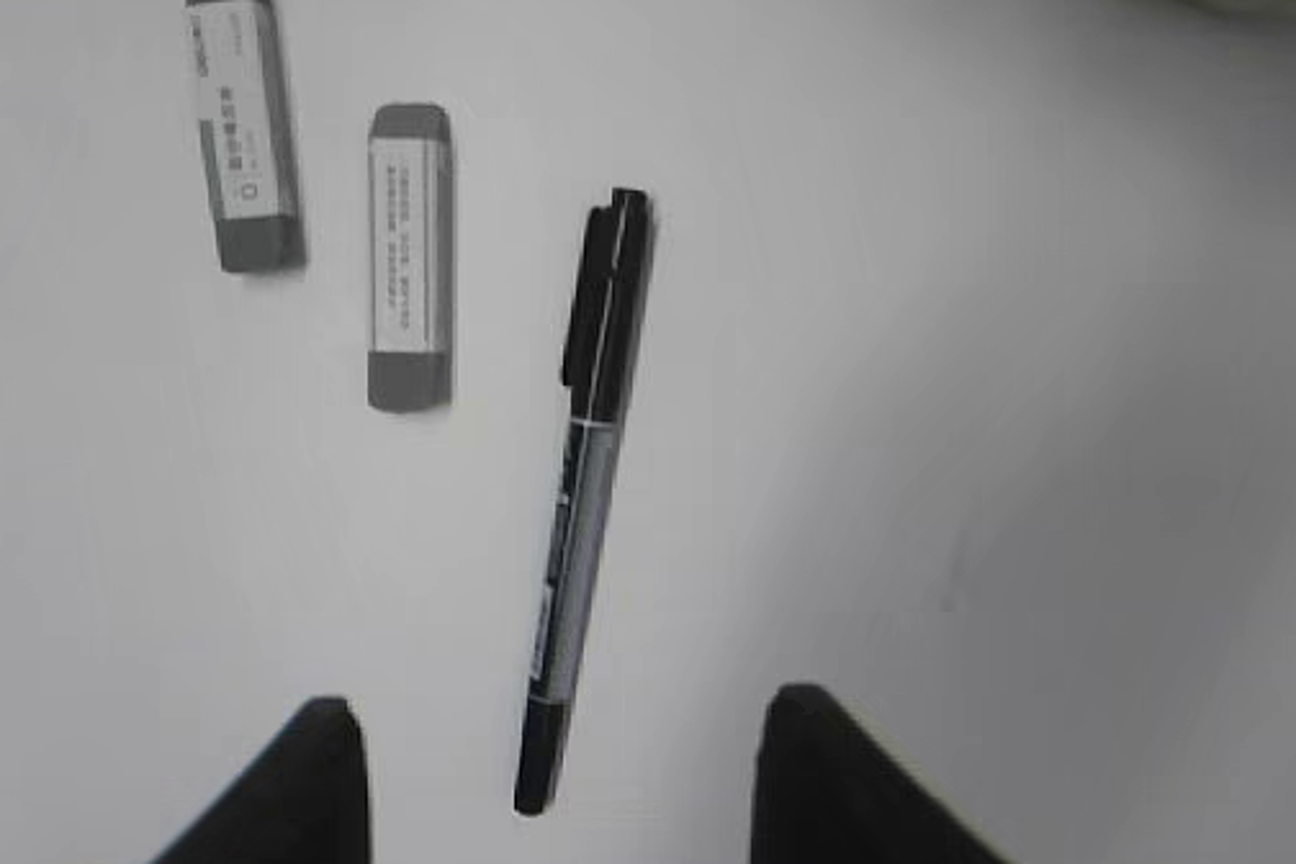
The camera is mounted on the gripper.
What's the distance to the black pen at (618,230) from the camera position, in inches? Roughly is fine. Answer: approximately 10 inches
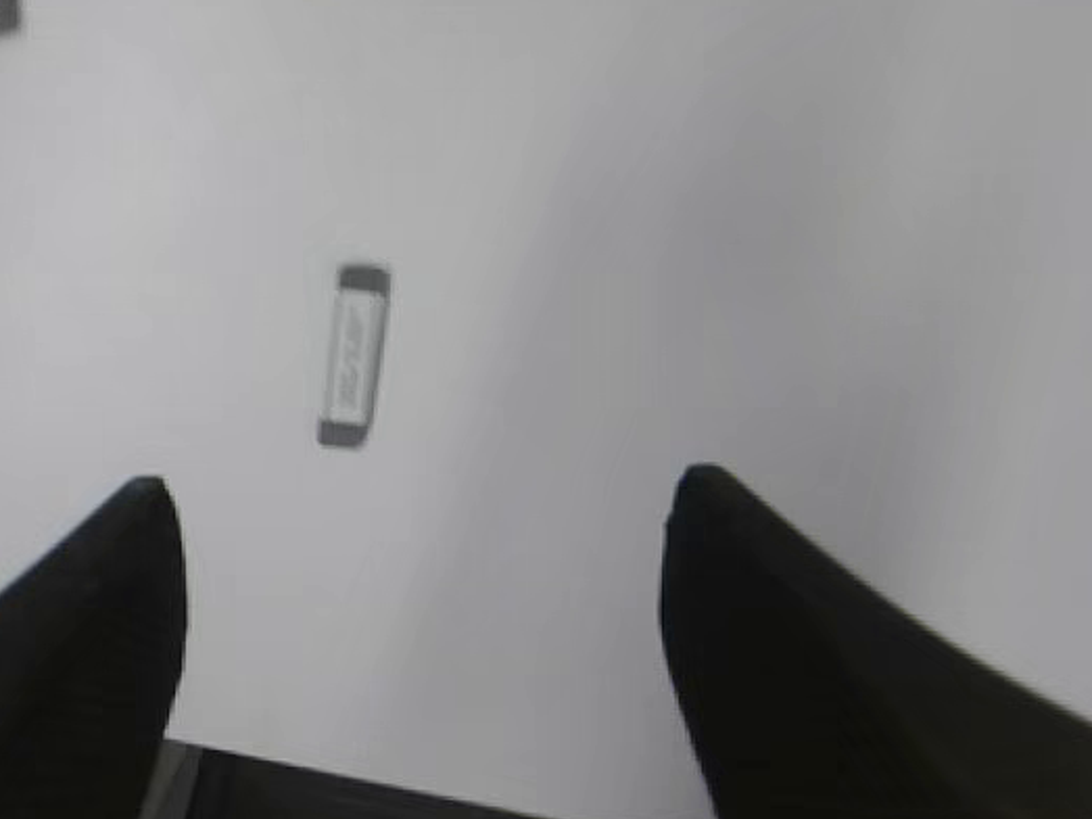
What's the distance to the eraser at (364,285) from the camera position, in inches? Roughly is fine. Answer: approximately 13 inches
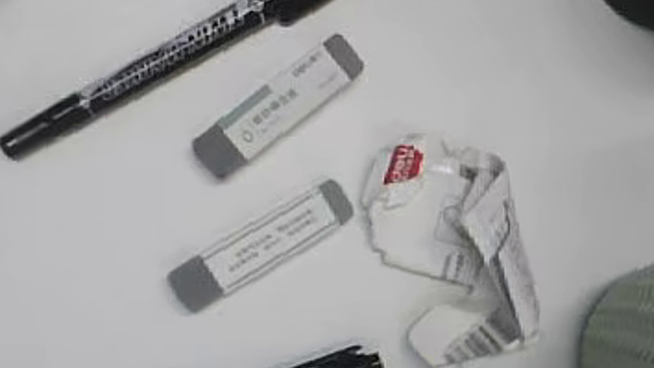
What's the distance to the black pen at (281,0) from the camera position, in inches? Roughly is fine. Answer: approximately 12 inches
